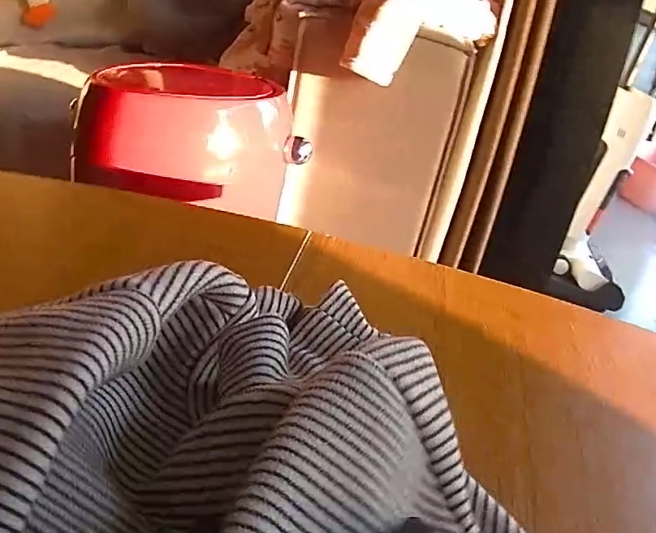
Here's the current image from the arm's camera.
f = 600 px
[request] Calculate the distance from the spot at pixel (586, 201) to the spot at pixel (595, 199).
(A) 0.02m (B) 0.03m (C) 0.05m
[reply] B
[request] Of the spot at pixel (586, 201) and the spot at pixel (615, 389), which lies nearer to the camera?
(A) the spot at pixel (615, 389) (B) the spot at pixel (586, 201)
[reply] A
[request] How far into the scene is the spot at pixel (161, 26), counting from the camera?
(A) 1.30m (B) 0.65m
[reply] A
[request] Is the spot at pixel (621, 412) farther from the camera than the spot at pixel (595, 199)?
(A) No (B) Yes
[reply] A
